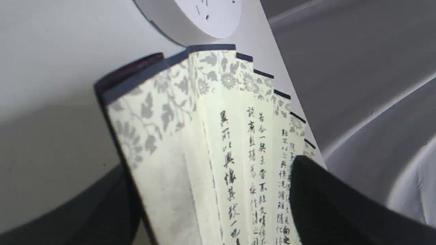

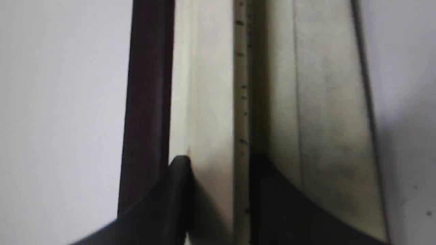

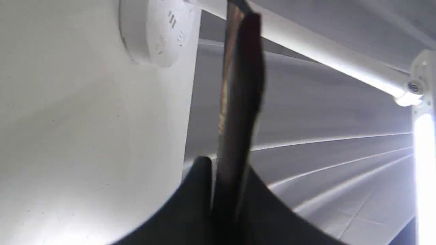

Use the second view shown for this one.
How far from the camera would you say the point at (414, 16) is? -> 9 cm.
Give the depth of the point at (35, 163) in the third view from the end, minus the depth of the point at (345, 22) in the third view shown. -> -108 cm.
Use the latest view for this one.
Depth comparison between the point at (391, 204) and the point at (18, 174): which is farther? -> The point at (391, 204).
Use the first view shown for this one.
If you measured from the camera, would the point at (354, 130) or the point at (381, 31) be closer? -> The point at (381, 31).
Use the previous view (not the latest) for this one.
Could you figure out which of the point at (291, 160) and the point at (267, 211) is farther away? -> The point at (291, 160).
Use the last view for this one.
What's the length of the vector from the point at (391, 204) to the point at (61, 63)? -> 172 cm.
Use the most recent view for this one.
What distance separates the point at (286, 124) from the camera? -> 147 cm.
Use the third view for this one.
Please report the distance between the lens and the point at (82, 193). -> 35 cm.
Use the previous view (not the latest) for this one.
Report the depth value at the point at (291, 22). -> 13 cm.
